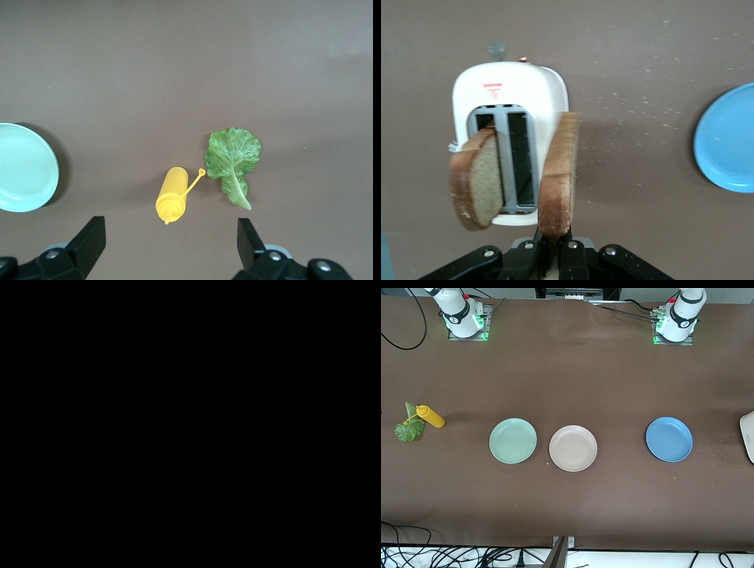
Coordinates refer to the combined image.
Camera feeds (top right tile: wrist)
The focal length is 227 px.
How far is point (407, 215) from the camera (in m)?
0.523
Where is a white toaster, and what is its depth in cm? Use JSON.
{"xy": [510, 87], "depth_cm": 26.6}
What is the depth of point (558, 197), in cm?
12.4
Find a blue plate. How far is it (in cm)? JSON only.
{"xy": [727, 140], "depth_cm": 41.0}
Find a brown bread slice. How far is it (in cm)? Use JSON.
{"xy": [559, 176], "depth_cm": 13.5}
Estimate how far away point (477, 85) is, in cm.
26.8
